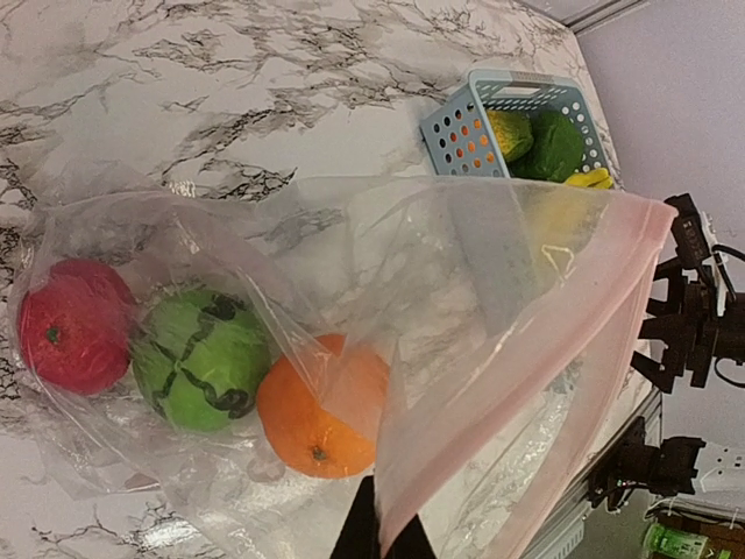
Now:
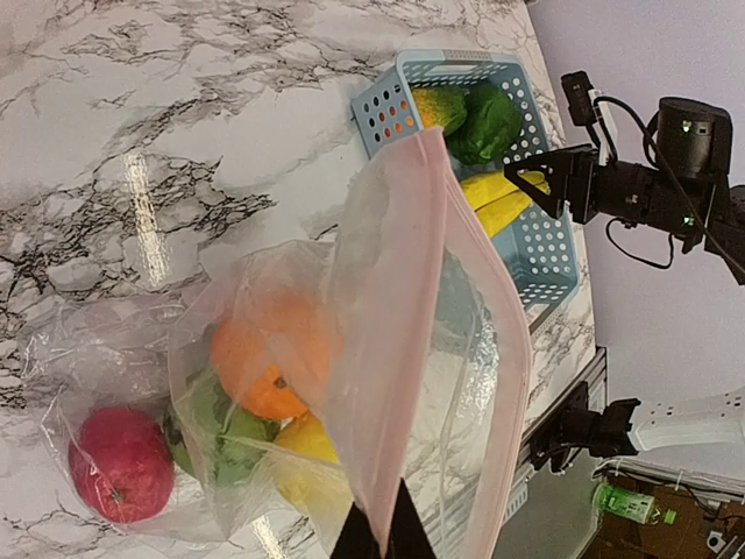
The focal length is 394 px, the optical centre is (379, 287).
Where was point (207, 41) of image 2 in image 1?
[280, 55]
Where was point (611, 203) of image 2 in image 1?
moved
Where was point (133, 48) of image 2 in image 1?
[206, 56]
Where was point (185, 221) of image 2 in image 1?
[257, 231]
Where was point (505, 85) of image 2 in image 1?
[565, 110]
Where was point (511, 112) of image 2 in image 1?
[574, 137]
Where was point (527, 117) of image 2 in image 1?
[588, 141]
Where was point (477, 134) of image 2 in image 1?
[544, 159]
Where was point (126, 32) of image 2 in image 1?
[199, 40]
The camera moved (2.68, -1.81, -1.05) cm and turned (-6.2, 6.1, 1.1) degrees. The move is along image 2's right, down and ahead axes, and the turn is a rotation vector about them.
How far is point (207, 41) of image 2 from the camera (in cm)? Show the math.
In image 1: (280, 55)
Lens distortion: too large to triangulate
Depth by eye: about 26.0 cm
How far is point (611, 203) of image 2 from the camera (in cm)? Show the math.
In image 1: it moved, so can't triangulate
Depth by eye: about 32.0 cm
